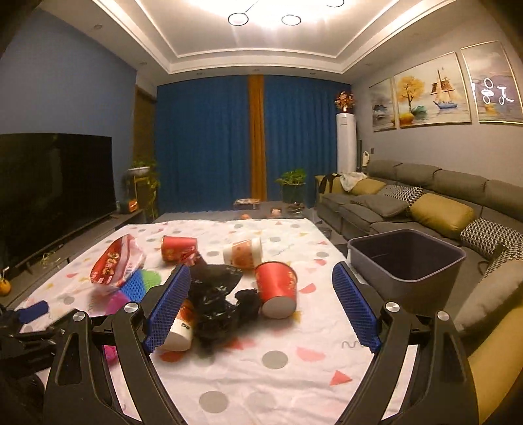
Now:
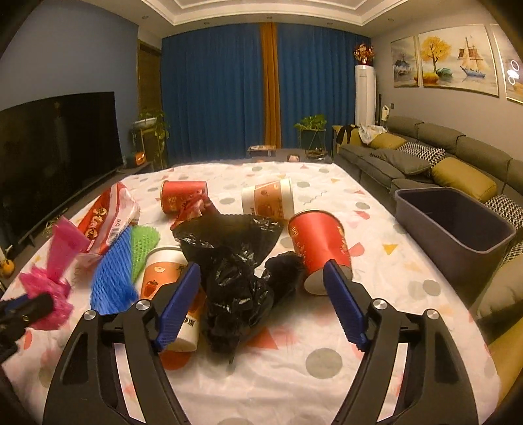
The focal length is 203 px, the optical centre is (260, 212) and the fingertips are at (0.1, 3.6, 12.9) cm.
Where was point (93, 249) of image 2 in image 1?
[112, 283]
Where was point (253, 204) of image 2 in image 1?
[231, 257]
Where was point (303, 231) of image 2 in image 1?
[262, 275]
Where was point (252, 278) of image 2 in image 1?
[225, 301]
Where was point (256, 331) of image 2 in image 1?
[229, 338]
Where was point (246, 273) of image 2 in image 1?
[221, 298]
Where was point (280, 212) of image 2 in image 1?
[251, 263]
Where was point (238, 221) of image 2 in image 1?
[217, 268]
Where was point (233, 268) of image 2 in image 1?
[213, 294]
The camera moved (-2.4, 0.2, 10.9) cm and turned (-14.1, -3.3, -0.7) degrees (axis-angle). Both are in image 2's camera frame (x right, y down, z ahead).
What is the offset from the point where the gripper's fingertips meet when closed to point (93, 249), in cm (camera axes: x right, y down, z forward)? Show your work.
Same point in image 1: (112, 283)
Lens distortion: large, but it has little effect on this depth
Without the rotation = (112, 283) rotated by (14.1, 3.3, 0.7) degrees = (135, 227)
Shift in x = 135 - 93 = 42 px
Pixels from centre = 135 - 260 = -125 px
Depth = (focal length * move right - pixels from centre * move ahead) / shift = (203 * (-2.4) - (-125) * 10.9) / 42 = (-487.2 - (-1362.5)) / 42 = 875.3 / 42 = 20.8 cm
Right of the camera: about -23.4 cm
Down from the camera: about 5.2 cm
Offset = (right, down, depth) - fingertips = (-23.4, 5.2, 20.8) - (0.1, 3.6, 12.9) = (-23.5, 1.6, 7.9) cm
Between the fingers? no
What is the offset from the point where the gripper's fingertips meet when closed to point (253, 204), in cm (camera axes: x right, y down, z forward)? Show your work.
Same point in image 1: (231, 257)
Lens distortion: small
Without the rotation = (231, 257) rotated by (14.1, 3.3, 0.7) degrees = (243, 206)
Shift in x = 243 - 253 = -10 px
Pixels from centre = 243 - 260 = -17 px
Depth = (focal length * move right - pixels from centre * move ahead) / shift = (203 * (-2.4) - (-17) * 10.9) / (-10) = (-487.2 - (-185.3)) / (-10) = -301.9 / (-10) = 30.2 cm
Right of the camera = (x - centre x) * depth / focal length = (253 - 260) * 30.2 / 203 = -1.0 cm
Down from the camera = (y - centre y) * depth / focal length = (204 - 212) * 30.2 / 203 = -1.2 cm
Offset = (right, down, depth) - fingertips = (-1.0, -1.2, 30.2) - (0.1, 3.6, 12.9) = (-1.1, -4.8, 17.3) cm
Between the fingers? no
